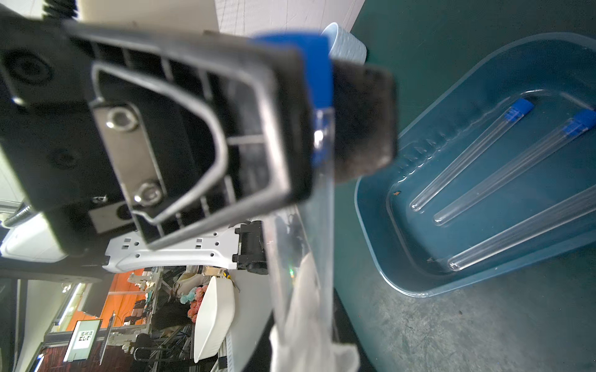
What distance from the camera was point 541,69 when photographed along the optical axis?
0.653 ft

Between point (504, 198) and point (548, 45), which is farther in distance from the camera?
point (504, 198)

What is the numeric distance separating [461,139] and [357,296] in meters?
0.258

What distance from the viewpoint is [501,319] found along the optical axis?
20.2cm

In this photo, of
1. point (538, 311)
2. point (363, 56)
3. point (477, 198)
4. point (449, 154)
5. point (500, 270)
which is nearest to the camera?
point (500, 270)

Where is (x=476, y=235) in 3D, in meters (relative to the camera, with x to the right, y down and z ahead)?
(0.192, 0.055, 0.232)

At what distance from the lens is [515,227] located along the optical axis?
20.8cm

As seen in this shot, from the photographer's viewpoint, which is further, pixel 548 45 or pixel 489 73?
pixel 489 73

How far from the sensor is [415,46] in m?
0.363

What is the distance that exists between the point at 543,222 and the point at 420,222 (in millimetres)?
111

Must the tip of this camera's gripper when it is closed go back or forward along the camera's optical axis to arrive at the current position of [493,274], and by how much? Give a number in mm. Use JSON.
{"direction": "forward", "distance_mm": 74}

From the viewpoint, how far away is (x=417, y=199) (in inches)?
11.45

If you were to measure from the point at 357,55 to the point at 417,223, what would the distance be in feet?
1.138

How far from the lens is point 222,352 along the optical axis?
2.185ft

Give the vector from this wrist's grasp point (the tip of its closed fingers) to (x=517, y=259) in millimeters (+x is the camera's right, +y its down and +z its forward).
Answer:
(158, 5, 65)

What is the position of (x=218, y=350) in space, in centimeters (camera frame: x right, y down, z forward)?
(-26.6, 49.1, 65.2)

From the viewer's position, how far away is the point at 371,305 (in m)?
0.310

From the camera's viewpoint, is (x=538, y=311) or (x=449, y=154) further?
(x=449, y=154)

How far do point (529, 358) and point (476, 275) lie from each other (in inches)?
3.44

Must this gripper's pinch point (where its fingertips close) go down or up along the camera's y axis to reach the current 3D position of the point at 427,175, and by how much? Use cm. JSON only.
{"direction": "up", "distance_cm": 5.9}

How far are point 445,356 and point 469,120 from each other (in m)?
0.255

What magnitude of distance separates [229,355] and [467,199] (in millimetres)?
729

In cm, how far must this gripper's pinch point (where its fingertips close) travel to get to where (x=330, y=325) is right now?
2.4

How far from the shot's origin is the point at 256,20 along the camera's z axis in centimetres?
47.7

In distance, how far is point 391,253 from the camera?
275 mm

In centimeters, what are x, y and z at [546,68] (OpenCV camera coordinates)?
(23.0, -10.0, 19.7)

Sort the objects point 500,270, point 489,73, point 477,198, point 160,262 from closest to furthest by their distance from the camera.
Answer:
point 500,270 < point 489,73 < point 477,198 < point 160,262
